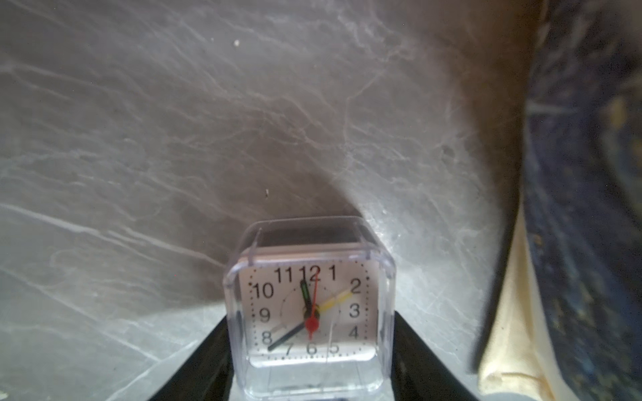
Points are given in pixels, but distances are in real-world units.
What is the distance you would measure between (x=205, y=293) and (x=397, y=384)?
0.088 meters

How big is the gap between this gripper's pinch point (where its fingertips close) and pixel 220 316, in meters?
0.047

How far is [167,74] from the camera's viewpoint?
0.079m

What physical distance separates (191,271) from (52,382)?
84 millimetres

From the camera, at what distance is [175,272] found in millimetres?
99

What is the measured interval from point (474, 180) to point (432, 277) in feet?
0.168

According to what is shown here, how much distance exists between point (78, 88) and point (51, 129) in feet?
0.058

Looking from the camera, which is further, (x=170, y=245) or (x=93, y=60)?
(x=170, y=245)

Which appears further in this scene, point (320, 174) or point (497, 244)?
point (497, 244)

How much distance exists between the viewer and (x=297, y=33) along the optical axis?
8.1 cm

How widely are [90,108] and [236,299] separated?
0.081m

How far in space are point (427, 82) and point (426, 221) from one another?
0.059 metres

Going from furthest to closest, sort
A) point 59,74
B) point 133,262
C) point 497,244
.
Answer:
point 497,244
point 133,262
point 59,74

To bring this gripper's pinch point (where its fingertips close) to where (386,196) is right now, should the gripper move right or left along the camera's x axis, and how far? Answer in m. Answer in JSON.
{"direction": "right", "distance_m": 0.033}

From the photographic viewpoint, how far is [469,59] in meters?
0.093

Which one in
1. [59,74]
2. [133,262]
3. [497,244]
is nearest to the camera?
[59,74]

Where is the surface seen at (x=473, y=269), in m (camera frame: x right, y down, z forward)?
(0.087, 0.037, 0.122)

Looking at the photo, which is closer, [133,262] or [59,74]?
[59,74]

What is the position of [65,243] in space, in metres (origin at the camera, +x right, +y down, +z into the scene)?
(-0.099, 0.017, 0.089)

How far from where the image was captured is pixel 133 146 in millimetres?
84

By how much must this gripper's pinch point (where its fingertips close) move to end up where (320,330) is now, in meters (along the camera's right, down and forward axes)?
(0.002, -0.003, -0.011)

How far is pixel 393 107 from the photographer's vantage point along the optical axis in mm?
93

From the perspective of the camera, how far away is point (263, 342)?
84 millimetres

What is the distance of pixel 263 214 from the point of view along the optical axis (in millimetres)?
97

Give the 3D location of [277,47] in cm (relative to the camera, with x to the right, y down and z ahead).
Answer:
(-1.3, -5.1, 8.1)

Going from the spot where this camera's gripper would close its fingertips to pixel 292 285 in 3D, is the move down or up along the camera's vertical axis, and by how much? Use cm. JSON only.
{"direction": "up", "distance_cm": 2.1}

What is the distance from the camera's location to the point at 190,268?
0.100 meters
